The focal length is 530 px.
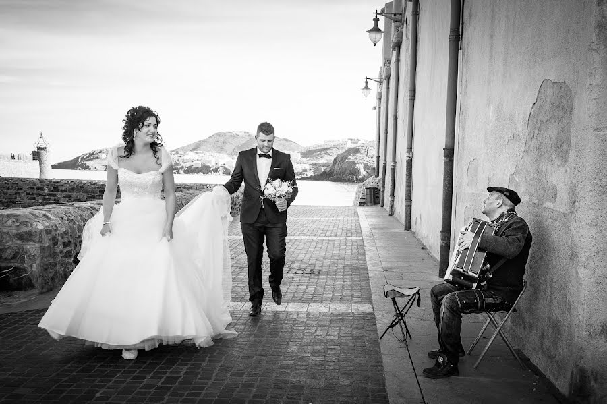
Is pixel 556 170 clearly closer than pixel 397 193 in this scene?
Yes

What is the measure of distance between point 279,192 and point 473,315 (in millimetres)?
2619

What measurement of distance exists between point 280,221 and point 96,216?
78.1 inches

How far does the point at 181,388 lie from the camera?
401cm

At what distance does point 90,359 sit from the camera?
459 centimetres

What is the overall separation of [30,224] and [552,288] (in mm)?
6093

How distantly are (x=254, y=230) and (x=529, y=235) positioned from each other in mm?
3039

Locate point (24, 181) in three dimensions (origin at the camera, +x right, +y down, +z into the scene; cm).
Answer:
(-1286, -93, 2445)

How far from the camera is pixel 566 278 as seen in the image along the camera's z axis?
12.5 feet

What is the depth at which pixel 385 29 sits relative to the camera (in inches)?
1256

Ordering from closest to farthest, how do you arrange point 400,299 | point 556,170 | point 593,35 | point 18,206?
point 593,35 → point 556,170 → point 400,299 → point 18,206

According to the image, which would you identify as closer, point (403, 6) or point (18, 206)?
point (403, 6)

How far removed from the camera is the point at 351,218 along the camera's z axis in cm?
1888

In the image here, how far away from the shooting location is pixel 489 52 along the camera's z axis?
649cm

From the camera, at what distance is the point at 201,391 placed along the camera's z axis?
3.96 metres

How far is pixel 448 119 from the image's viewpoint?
844cm

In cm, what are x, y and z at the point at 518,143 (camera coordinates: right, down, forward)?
(209, -57, 514)

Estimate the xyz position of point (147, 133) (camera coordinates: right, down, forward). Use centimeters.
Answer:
(-147, -65, 499)

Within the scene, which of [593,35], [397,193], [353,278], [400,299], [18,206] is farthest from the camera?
[18,206]

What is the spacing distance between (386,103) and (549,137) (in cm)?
2222

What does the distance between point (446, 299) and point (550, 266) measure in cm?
83

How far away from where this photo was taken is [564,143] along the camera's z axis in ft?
12.8

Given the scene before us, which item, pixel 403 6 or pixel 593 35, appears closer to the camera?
pixel 593 35
